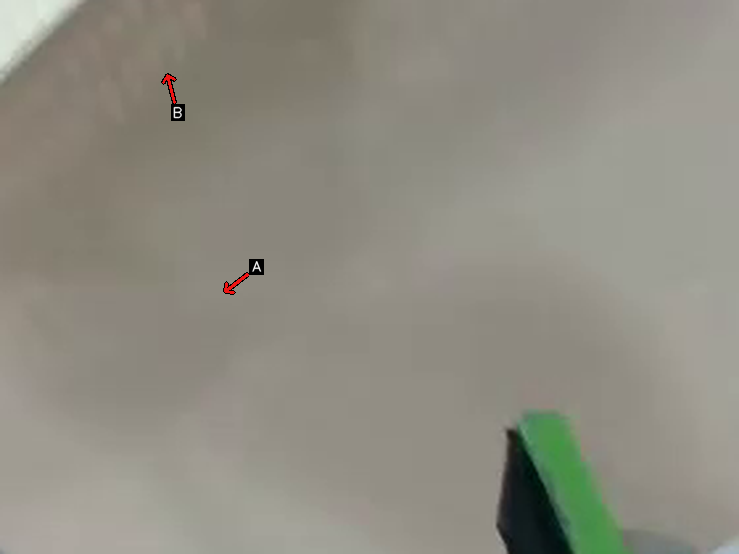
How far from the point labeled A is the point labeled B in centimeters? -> Approx. 8.9 centimeters.
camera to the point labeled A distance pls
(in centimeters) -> Approx. 37.9 centimeters.
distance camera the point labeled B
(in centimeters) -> Approx. 34.7 centimeters.
